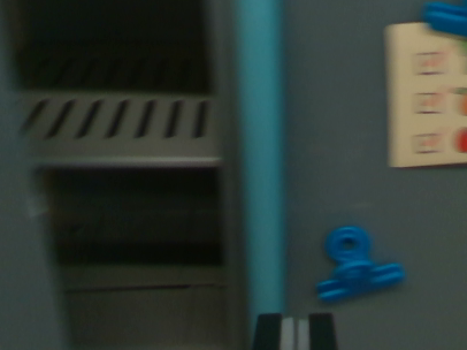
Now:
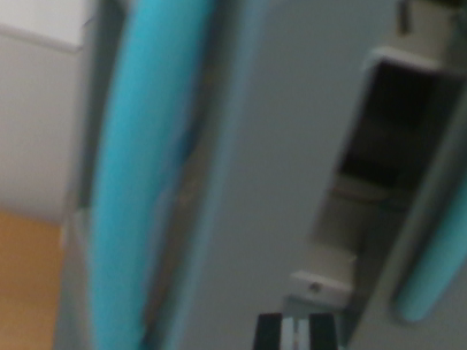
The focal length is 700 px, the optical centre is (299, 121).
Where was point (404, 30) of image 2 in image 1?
[198, 132]
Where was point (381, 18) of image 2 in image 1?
[23, 175]
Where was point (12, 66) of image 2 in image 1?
out of view
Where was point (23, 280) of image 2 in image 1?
out of view
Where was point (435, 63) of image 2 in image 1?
[219, 158]
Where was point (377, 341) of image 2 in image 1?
out of view
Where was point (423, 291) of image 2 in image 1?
out of view
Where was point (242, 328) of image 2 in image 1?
out of view
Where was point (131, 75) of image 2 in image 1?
out of view
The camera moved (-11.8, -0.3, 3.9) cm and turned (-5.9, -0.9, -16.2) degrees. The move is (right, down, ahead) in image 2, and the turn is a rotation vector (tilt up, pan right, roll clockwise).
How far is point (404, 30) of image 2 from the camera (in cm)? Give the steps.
Same point in image 1: (198, 132)
Lens distortion: small
Corrected for the turn = (198, 132) rotated by (5.9, 0.9, 16.2) degrees = (220, 34)
Shift in x = 220 − 404 = -184 px
Pixels from centre = 220 − 299 = -79 px
Depth = (focal length × move right − pixels from centre × move ahead) ÷ shift = (700 × (-11.8) − (-79) × 3.9) ÷ (-184) = (-8260 − (-308.1)) ÷ (-184) = -7951.9 ÷ (-184) = 43.2 cm
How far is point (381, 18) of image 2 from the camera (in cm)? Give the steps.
Same point in image 1: (23, 175)
Lens distortion: small
Corrected for the turn = (23, 175) rotated by (5.9, 0.9, 16.2) degrees = (41, 26)
Shift in x = 41 − 381 = -340 px
Pixels from centre = 41 − 299 = -258 px
Depth = (focal length × move right − pixels from centre × move ahead) ÷ shift = (700 × (-11.8) − (-258) × 3.9) ÷ (-340) = (-8260 − (-1006.2)) ÷ (-340) = -7253.8 ÷ (-340) = 21.3 cm
